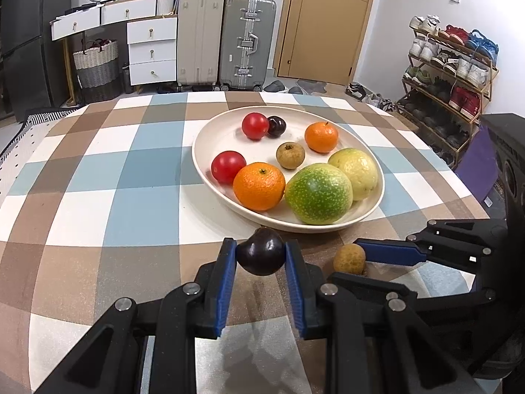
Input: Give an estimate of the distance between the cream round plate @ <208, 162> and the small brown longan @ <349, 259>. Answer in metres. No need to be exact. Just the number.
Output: 0.19
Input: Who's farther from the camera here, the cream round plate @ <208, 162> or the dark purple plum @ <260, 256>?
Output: cream round plate
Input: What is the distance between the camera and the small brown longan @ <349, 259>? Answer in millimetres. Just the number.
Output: 179
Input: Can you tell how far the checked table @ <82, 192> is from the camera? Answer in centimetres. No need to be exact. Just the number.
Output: 22
